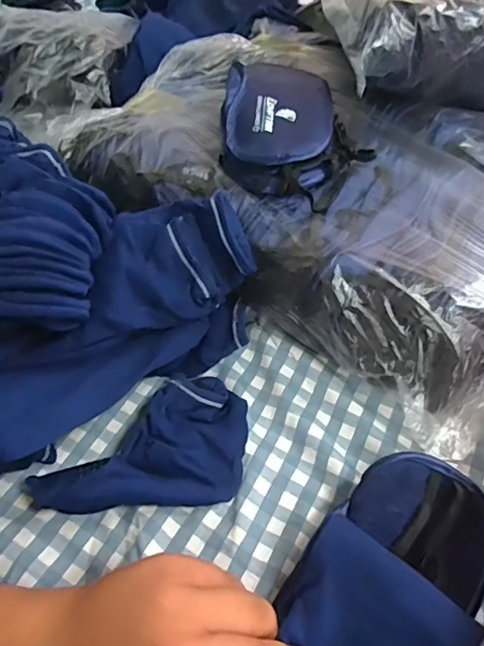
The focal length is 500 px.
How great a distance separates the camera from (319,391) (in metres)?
0.376

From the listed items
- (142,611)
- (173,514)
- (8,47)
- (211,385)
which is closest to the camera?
(142,611)

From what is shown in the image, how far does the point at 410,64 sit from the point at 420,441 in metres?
0.313

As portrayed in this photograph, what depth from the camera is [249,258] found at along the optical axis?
37.7cm

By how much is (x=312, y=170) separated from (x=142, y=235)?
14.1cm

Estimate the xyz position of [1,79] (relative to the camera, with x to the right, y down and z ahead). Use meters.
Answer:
(-0.289, -0.292, 0.600)

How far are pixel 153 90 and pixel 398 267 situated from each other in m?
0.326

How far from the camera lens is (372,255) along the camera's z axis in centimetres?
35.0

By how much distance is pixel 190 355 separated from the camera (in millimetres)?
386

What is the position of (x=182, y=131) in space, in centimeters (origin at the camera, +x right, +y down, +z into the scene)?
(-5.3, -17.0, 44.2)

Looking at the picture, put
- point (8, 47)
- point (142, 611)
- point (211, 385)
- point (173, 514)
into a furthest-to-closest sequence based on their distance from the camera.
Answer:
point (8, 47) → point (211, 385) → point (173, 514) → point (142, 611)

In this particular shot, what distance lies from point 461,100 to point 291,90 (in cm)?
16.1

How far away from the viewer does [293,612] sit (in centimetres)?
26.0

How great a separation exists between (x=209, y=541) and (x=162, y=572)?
0.093 m

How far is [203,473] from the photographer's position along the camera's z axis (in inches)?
12.86

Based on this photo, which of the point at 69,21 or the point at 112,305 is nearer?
the point at 112,305

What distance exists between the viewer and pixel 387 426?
35.9cm

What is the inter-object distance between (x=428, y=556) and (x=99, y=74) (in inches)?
23.00

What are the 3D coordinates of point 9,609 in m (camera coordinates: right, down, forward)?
(-0.107, 0.131, 0.229)

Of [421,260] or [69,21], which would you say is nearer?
[421,260]

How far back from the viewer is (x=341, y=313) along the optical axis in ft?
1.143

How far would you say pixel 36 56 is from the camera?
57.2 cm
